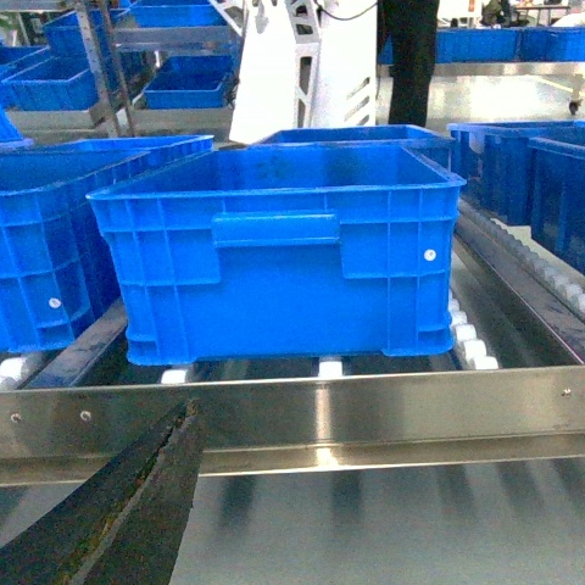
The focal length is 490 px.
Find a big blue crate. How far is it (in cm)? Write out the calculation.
Position in the image: (305, 250)
Edges: (113, 259), (449, 247)
Apparent size = √((449 - 113)² + (259 - 247)²) = 336 px
True size ≈ 29.7 cm
Distance from the camera = focal length × true size / apparent size = 490 × 29.7 / 336 = 43.3 cm
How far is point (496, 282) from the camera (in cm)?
64.7
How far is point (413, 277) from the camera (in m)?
0.436
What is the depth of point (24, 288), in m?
0.475
